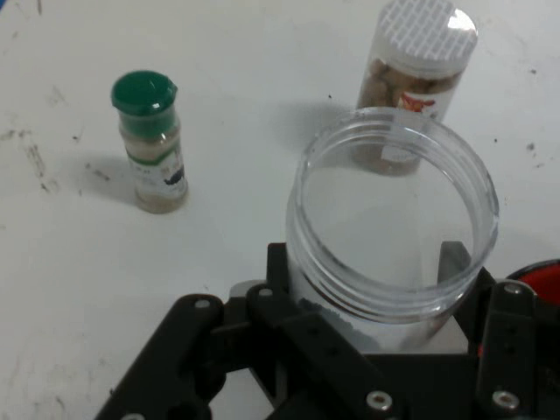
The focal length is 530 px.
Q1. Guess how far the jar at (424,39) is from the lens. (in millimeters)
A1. 326 millimeters

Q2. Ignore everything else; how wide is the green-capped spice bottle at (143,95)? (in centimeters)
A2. 3.3 centimeters

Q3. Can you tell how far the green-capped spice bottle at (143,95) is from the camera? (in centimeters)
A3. 30.4 centimeters

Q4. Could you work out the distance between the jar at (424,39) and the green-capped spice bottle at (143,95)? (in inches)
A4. 6.8 inches

